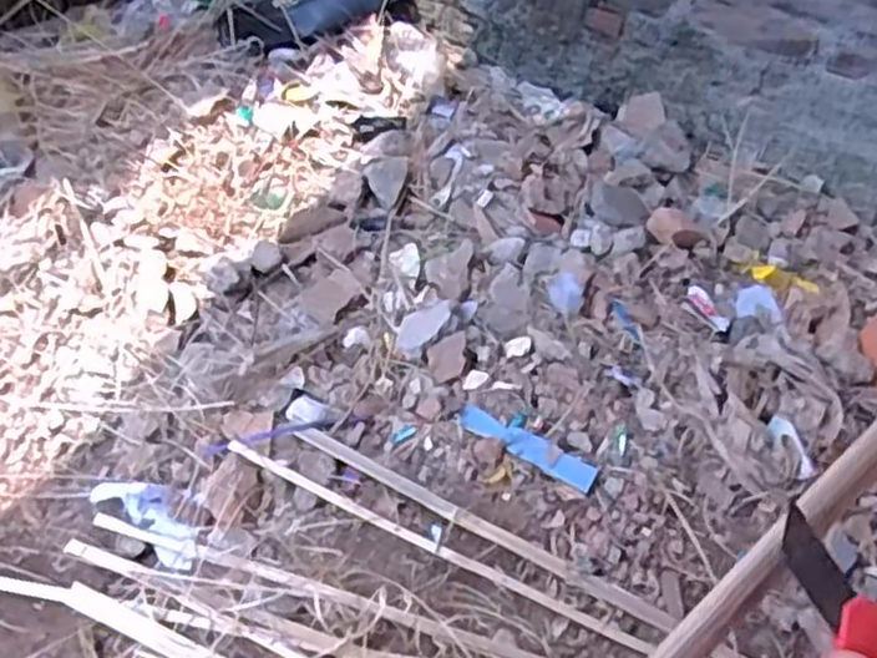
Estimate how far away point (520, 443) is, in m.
1.131
